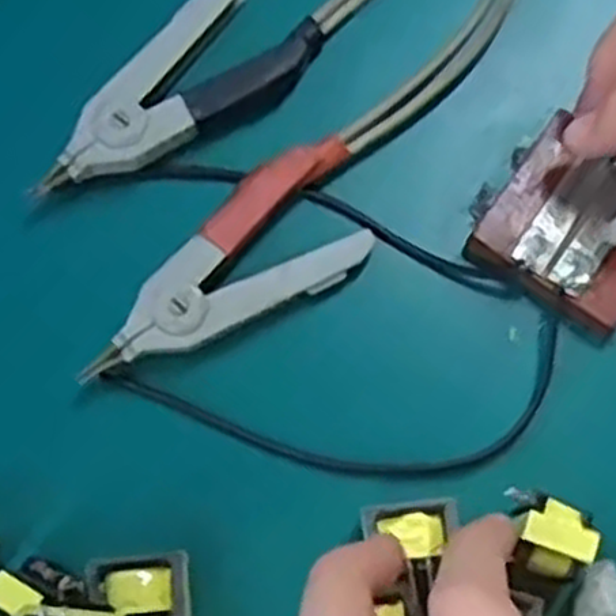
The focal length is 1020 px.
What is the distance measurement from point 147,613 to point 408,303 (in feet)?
0.368

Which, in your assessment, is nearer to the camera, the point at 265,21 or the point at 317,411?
the point at 317,411

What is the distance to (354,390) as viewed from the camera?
0.293 metres

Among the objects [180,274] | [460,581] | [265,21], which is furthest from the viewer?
[265,21]

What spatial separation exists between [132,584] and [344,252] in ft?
0.350

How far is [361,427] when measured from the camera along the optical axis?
11.42 inches

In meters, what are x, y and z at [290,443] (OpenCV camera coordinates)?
(-0.005, 0.038, 0.287)

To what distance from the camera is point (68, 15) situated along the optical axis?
0.403 meters

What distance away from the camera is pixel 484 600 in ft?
0.724

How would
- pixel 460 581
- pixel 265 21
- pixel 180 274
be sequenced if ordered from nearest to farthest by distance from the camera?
pixel 460 581 < pixel 180 274 < pixel 265 21

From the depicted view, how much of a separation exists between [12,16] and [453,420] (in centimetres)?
23.8

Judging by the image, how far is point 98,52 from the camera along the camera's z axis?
40.7 cm

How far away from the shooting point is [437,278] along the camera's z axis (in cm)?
29.6

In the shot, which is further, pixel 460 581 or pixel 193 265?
pixel 193 265

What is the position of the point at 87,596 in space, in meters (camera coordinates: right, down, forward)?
(-0.054, 0.071, 0.253)

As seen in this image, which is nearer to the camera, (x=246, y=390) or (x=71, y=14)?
(x=246, y=390)

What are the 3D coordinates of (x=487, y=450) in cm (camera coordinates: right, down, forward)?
(5.1, 4.1, 28.5)

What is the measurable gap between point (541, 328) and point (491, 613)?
0.097 metres

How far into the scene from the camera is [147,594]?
0.846ft

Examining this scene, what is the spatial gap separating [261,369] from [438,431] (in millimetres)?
54

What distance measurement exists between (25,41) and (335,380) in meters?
0.202

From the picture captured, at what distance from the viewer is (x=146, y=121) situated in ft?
0.964

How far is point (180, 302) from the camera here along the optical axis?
28.0 cm
